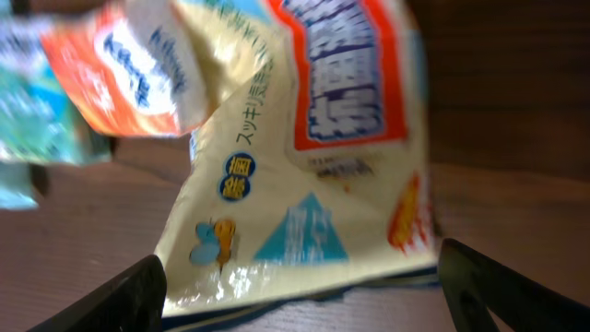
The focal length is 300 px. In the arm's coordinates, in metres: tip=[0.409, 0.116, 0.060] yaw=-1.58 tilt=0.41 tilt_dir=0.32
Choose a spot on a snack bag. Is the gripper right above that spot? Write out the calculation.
Snack bag: at (300, 218)
Where the gripper would land: (293, 269)
Gap right in the image: about 0.001 m
Gap up in the image: about 0.016 m
Image right, in the arm's axes = (cos(yaw), sin(yaw)) = (cos(-1.58), sin(-1.58)) = (-0.009, -1.000)
Image up, in the arm's axes = (-sin(yaw), cos(yaw)) = (1.000, -0.009)
Move = gap right * image right + gap up * image up = 0.001 * (-0.009, -1.000) + 0.016 * (1.000, -0.009) = (0.016, -0.001) m
New position = tip + move = (0.409, 0.116) + (0.016, -0.001) = (0.425, 0.115) m
Length of the move = sqrt(0.016^2 + (-0.001)^2) = 0.016 m
Lined up (within 0.02 m)? 0.016 < 0.02, so yes
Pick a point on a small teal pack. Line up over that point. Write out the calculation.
Small teal pack: at (48, 136)
Where the gripper would land: (293, 269)
Gap right in the image: about -0.135 m
Gap up in the image: about 0.046 m
Image right, in the arm's axes = (cos(yaw), sin(yaw)) = (cos(-1.58), sin(-1.58)) = (-0.009, -1.000)
Image up, in the arm's axes = (-sin(yaw), cos(yaw)) = (1.000, -0.009)
Move = gap right * image right + gap up * image up = -0.135 * (-0.009, -1.000) + 0.046 * (1.000, -0.009) = (0.047, 0.135) m
New position = tip + move = (0.409, 0.116) + (0.047, 0.135) = (0.456, 0.251) m
Length of the move = sqrt(0.047^2 + 0.135^2) = 0.143 m
Lined up before the move (within 0.02 m)? 0.143 >= 0.02, so no
